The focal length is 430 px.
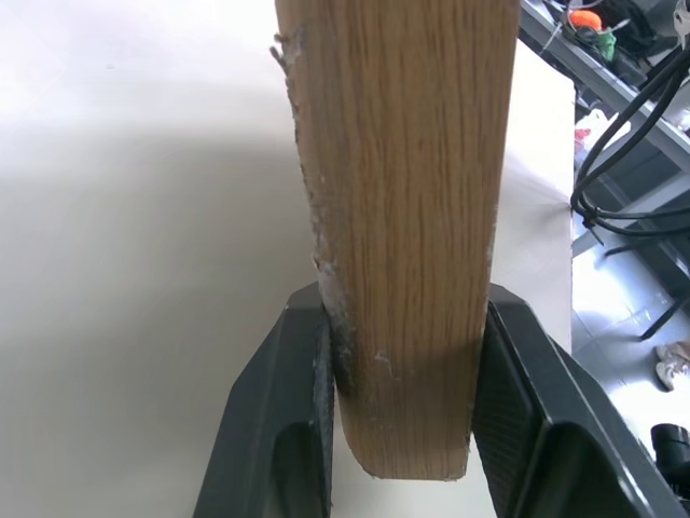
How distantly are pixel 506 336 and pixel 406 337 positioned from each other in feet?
0.051

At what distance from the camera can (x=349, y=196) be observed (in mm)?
61

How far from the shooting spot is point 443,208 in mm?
61

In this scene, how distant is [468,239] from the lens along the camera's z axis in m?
0.062

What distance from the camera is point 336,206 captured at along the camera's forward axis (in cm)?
6.2

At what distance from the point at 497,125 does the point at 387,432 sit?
0.059 metres

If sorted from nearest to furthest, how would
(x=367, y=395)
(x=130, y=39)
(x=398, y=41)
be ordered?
(x=398, y=41)
(x=367, y=395)
(x=130, y=39)

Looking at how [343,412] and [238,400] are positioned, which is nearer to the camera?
[238,400]

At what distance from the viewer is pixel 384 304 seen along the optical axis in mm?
67

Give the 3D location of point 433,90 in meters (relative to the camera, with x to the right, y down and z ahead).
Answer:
(0.012, -0.023, 0.056)

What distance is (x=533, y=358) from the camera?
0.062 m

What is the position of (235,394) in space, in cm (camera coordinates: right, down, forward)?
(-1.6, 1.9, 6.2)

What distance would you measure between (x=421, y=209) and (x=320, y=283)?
0.021 meters

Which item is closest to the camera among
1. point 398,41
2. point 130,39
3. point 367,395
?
point 398,41

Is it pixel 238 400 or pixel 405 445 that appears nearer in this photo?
pixel 238 400

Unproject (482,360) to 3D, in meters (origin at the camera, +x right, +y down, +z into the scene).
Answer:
(0.023, 0.017, 0.071)

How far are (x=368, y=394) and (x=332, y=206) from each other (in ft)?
0.119

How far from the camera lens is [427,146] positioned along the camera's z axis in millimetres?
58

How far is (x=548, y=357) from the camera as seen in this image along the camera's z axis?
62 mm

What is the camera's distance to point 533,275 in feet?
0.772

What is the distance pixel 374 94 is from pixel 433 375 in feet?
0.151

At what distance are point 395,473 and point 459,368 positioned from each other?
0.113 feet

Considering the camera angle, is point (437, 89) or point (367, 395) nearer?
point (437, 89)
